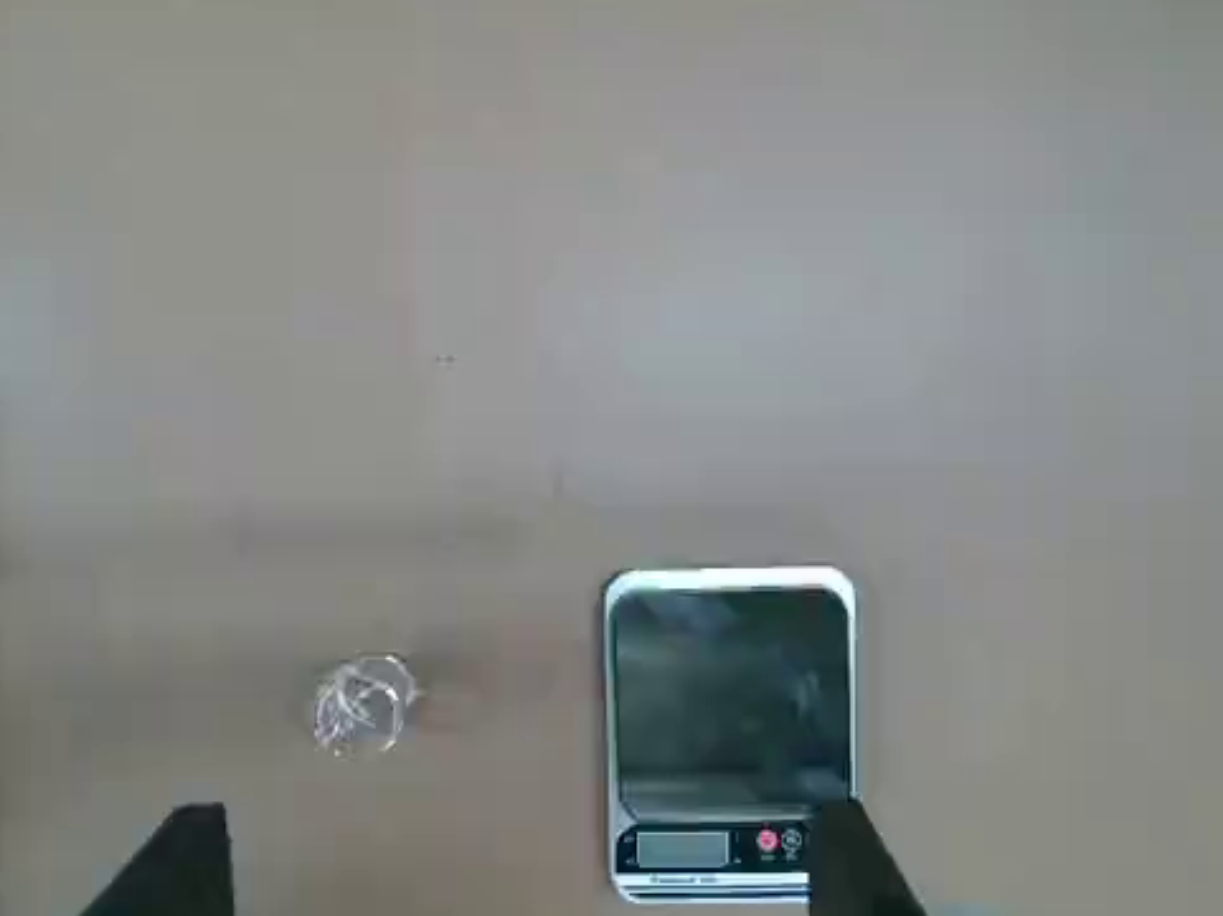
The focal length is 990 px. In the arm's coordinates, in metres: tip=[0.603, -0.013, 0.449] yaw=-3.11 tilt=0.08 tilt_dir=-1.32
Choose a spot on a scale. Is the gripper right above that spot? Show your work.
Scale: pixel (726, 660)
Going straight down, the gripper lands at: (583, 522)
Offset right in the image: about 0.083 m
Offset up in the image: about -0.079 m
Image right, in the arm's axes = (cos(yaw), sin(yaw)) = (cos(-3.11), sin(-3.11)) = (-1.000, -0.032)
Image up, in the arm's axes = (-sin(yaw), cos(yaw)) = (0.032, -1.000)
Move = offset right * image right + offset up * image up = 0.083 * (-1.000, -0.032) + (-0.079) * (0.032, -1.000) = (-0.086, 0.076) m
Goal = tip + move = (0.603, -0.013) + (-0.086, 0.076) = (0.517, 0.063) m
Distance to move = sqrt((-0.086)^2 + 0.076^2) = 0.115 m
Lined up (within 0.02 m)? 0.115 >= 0.02, so no
